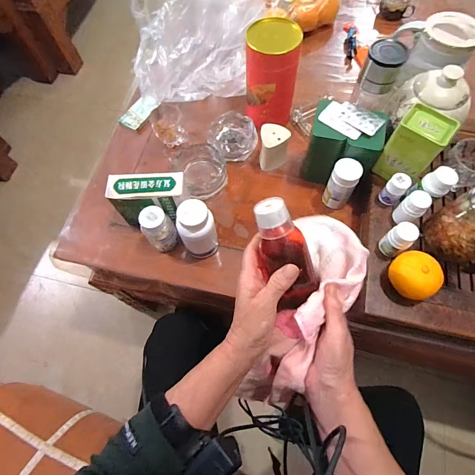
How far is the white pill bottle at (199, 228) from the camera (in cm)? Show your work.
Edges: (188, 199), (205, 257)
Actual span ~ 11.1 cm
Apparent span = sqrt((205 - 188)**2 + (257 - 199)**2) = 60 px
Focal length ~ 310 px
Distance = focal length * actual span / apparent span = 310 * 11.1 / 60 = 57.4 cm
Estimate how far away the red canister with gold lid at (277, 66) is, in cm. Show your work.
Edges: (274, 17), (274, 124)
Actual span ~ 21.9 cm
Apparent span = 124 - 17 = 107 px
Distance = focal length * actual span / apparent span = 310 * 21.9 / 107 = 63.4 cm
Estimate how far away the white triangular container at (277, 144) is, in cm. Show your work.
Edges: (273, 123), (272, 171)
Actual span ~ 10.0 cm
Apparent span = sqrt((273 - 272)**2 + (171 - 123)**2) = 48 px
Distance = focal length * actual span / apparent span = 310 * 10.0 / 48 = 64.6 cm
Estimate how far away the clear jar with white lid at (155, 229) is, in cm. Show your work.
Edges: (143, 208), (172, 249)
Actual span ~ 9.3 cm
Apparent span = sqrt((172 - 143)**2 + (249 - 208)**2) = 50 px
Distance = focal length * actual span / apparent span = 310 * 9.3 / 50 = 57.7 cm
